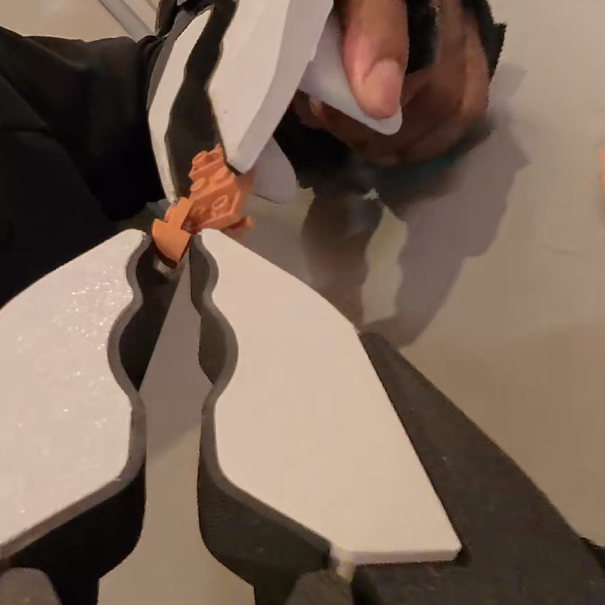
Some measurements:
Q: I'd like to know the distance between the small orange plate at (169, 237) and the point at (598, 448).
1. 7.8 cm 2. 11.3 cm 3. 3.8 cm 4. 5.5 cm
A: 2. 11.3 cm
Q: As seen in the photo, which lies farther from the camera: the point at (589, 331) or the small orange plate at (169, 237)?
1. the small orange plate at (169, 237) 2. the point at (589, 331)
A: 2. the point at (589, 331)
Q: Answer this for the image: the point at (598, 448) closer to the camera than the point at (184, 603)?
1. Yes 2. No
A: 1. Yes
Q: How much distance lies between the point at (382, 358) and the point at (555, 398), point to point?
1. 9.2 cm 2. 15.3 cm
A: 1. 9.2 cm
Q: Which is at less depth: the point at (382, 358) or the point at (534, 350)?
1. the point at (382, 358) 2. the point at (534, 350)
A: 1. the point at (382, 358)
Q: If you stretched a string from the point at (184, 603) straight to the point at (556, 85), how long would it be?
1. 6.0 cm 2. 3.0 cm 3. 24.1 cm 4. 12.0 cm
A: 3. 24.1 cm
